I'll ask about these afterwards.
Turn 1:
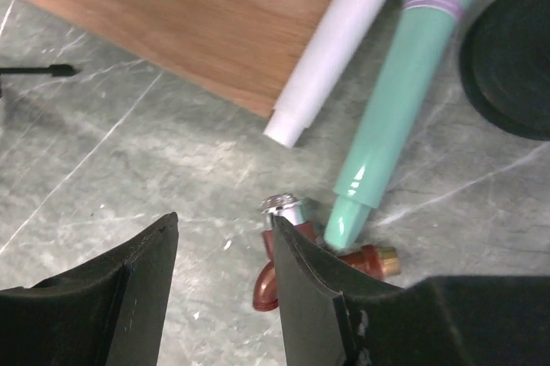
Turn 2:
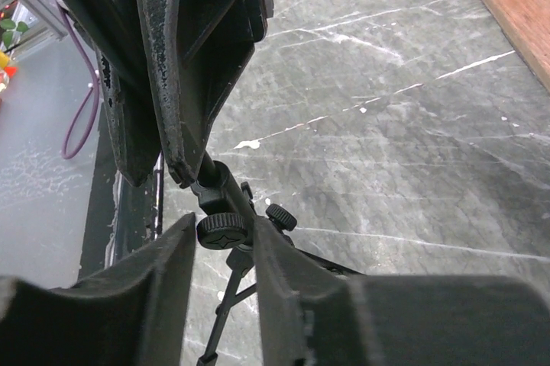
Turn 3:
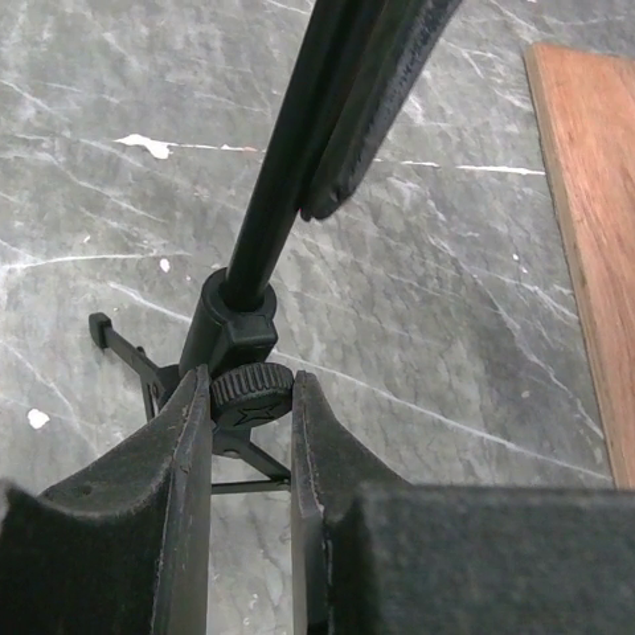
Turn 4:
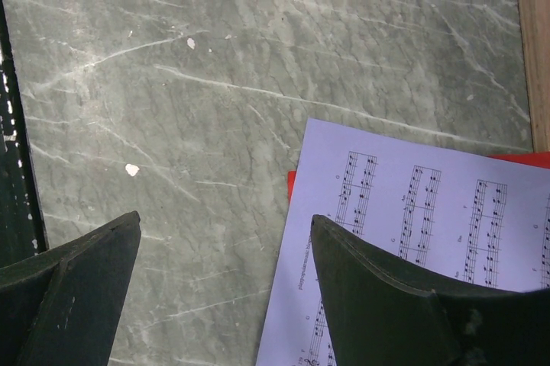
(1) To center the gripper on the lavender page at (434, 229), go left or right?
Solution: I'm going with right.
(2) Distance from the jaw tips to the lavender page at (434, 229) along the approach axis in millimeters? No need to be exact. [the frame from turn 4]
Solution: Roughly 54 mm ahead of the tips.
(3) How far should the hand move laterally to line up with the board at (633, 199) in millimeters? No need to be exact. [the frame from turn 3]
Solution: 256 mm right.
